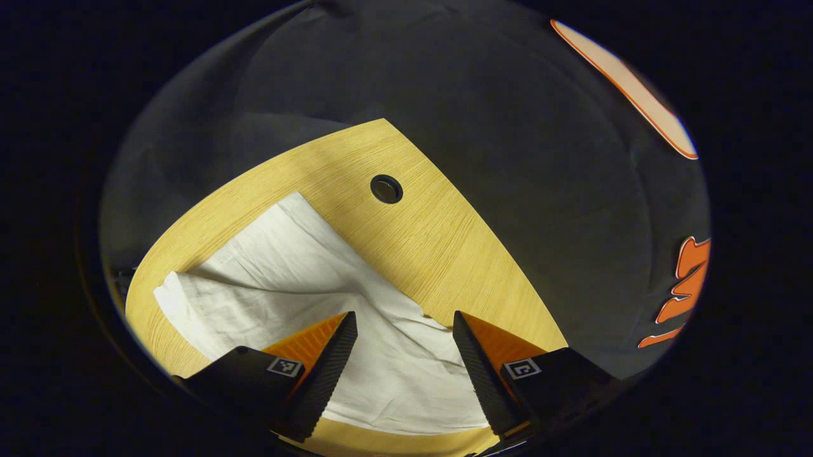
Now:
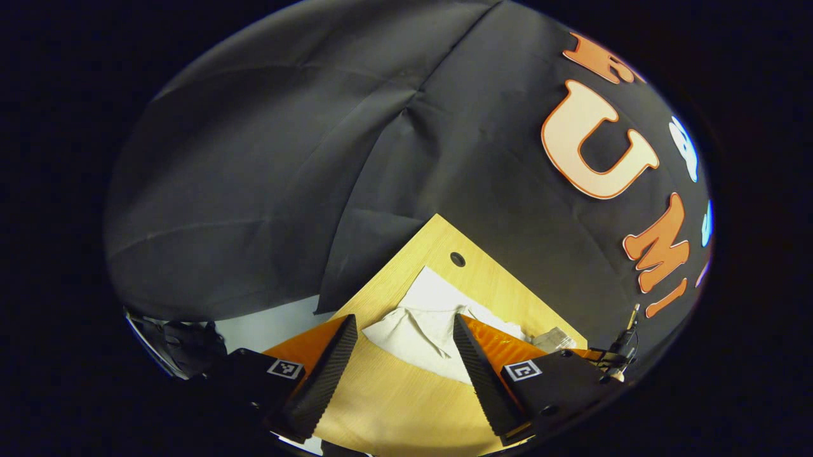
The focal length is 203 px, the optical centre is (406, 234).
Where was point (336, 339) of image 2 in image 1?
on the gripper
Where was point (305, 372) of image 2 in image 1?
on the gripper
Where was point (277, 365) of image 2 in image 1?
on the gripper
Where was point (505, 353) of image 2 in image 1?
on the gripper
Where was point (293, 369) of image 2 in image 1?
on the gripper
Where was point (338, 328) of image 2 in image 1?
on the gripper
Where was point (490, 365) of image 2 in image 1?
on the gripper
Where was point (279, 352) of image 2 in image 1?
on the gripper
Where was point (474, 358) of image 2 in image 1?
on the gripper
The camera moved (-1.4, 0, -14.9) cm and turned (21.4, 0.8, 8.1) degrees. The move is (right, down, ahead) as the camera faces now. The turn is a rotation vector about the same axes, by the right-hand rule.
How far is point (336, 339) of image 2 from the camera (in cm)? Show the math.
Same point in image 1: it moves with the camera, so can't triangulate
Depth ≈ 10.0 cm
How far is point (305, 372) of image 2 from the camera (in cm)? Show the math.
Same point in image 1: it moves with the camera, so can't triangulate
Depth ≈ 6.1 cm
